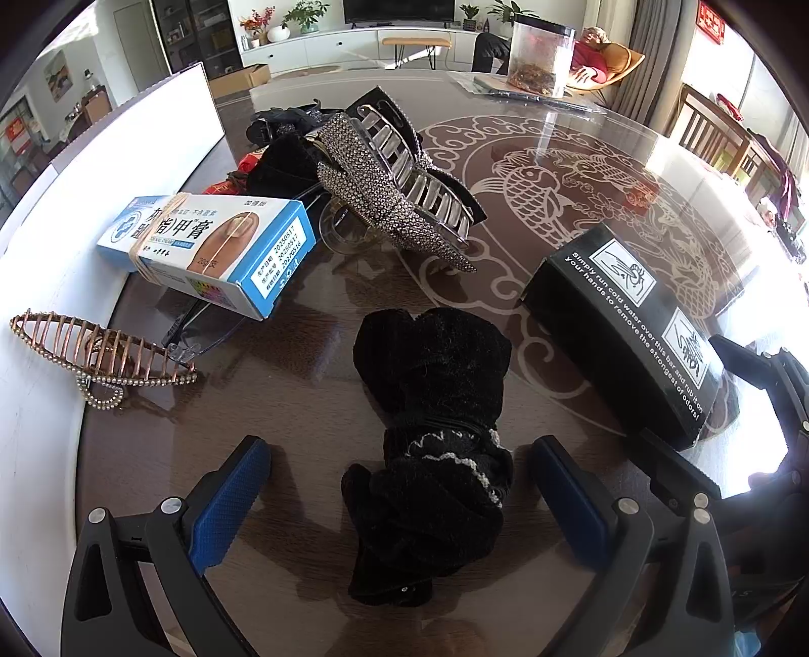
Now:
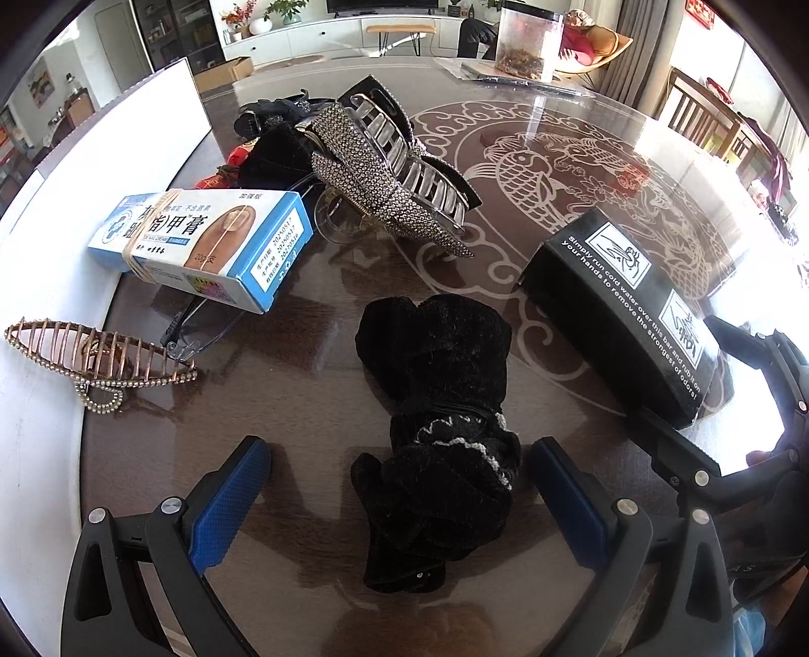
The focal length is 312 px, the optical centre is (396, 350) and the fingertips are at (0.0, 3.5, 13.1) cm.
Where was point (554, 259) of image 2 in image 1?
[556, 274]
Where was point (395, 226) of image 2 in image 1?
[398, 238]
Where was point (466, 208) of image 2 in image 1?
[471, 222]
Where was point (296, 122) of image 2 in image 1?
[306, 131]
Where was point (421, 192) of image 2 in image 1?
[425, 205]
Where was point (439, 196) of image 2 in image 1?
[443, 209]
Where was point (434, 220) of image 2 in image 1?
[437, 233]
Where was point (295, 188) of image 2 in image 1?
[301, 197]
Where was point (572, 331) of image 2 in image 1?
[573, 349]
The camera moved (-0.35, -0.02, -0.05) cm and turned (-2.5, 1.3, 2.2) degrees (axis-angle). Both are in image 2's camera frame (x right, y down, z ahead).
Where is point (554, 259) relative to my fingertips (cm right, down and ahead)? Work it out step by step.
Same point in image 1: (556, 274)
Lens distortion: too large to triangulate
Depth by eye ≈ 11.1 cm
Right of the camera ≈ 6.4 cm
Down from the camera ≈ -3.7 cm
Offset = (right, down, depth) - fingertips = (6.4, -3.7, 11.1) - (0.0, 3.5, 13.1) = (6.4, -7.2, -2.0) cm
Would closing now pinch that exact spot? no
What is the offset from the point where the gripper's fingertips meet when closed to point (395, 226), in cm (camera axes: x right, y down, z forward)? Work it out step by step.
Same point in image 1: (398, 238)
Lens distortion: small
Without the rotation = (398, 238) rotated by (2.5, -1.3, -2.2) degrees = (386, 222)
Parallax in x = 386 - 395 = -9 px, too small to triangulate
Depth by eye ≈ 12.8 cm
Right of the camera ≈ -0.1 cm
Down from the camera ≈ -5.4 cm
Offset = (right, down, depth) - fingertips = (-0.1, -5.4, 12.8) - (0.0, 3.5, 13.1) = (-0.1, -8.9, -0.3) cm
Would closing now pinch that exact spot? no
